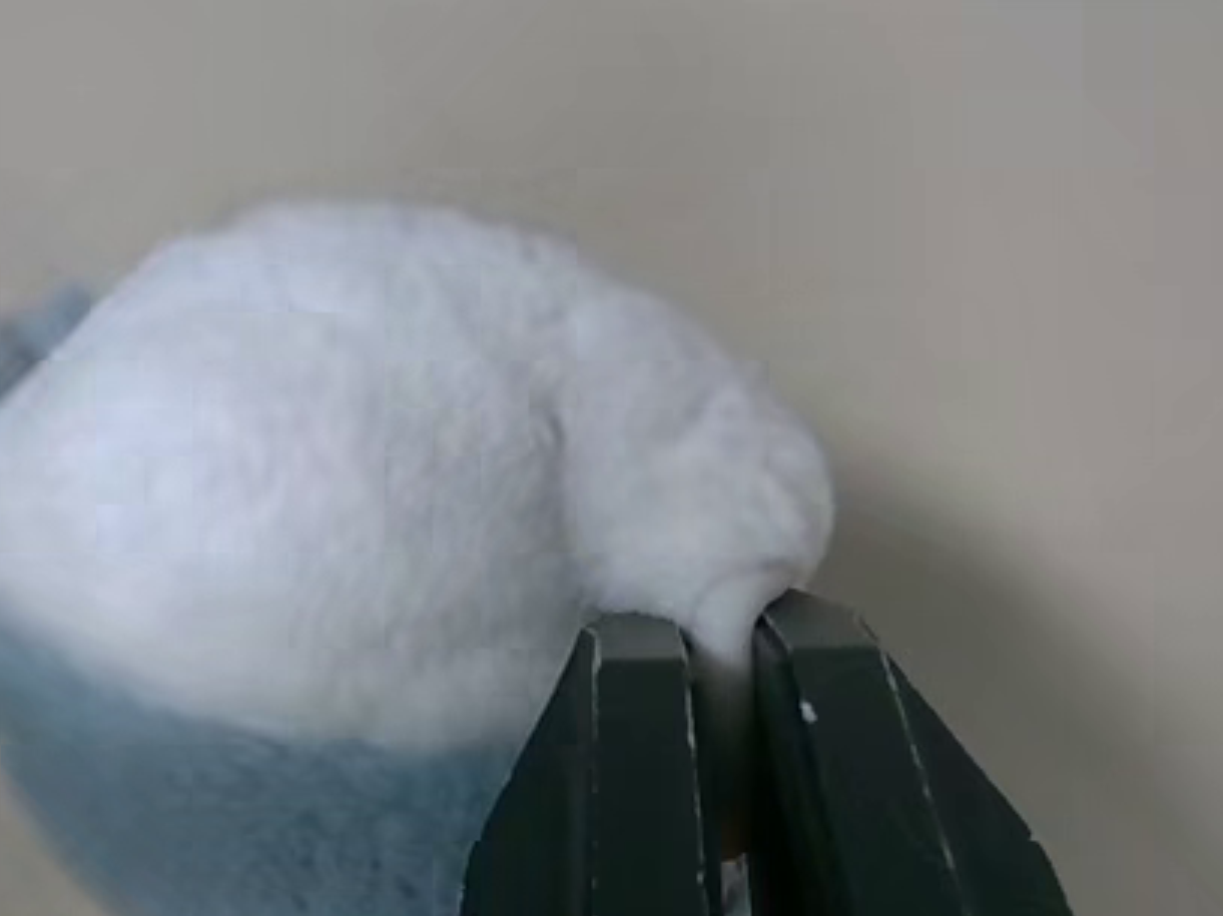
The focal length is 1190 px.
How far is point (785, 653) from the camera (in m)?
0.08
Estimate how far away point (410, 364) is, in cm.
10.0
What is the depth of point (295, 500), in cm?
9.3
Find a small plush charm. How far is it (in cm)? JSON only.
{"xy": [286, 506], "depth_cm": 9.3}
